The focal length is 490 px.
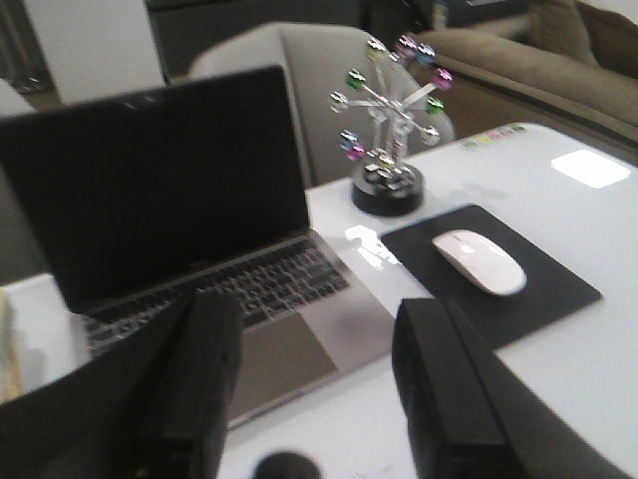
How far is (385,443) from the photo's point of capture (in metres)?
0.408

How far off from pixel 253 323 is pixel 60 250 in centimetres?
21.1

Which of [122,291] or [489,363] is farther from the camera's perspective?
[122,291]

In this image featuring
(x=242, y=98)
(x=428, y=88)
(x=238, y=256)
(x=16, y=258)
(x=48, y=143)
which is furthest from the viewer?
(x=16, y=258)

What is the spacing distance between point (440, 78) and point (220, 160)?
0.306m

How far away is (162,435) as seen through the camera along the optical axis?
7.5 centimetres

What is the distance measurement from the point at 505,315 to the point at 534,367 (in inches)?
2.53

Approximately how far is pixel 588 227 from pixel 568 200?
0.211 ft

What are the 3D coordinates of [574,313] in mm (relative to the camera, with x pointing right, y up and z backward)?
(268, -102, -519)

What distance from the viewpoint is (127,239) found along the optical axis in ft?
1.745

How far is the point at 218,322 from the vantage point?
0.342 ft

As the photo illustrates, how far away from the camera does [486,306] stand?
52.8 cm

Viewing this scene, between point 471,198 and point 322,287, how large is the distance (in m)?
0.286

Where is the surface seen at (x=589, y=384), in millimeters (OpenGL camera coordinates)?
(245, -152, -449)

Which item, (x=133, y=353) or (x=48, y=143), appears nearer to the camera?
(x=133, y=353)

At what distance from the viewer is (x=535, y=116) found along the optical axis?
1.310 meters

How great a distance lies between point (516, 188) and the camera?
2.369 ft

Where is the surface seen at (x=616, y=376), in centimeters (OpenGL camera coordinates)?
(27.4, -14.7, -45.5)

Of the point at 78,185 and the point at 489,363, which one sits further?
the point at 78,185

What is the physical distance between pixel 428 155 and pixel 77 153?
20.88 inches

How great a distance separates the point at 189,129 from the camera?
0.521 metres

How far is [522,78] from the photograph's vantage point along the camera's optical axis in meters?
1.327

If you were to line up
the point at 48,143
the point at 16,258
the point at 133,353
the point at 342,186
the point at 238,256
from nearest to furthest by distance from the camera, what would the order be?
the point at 133,353 < the point at 48,143 < the point at 238,256 < the point at 342,186 < the point at 16,258
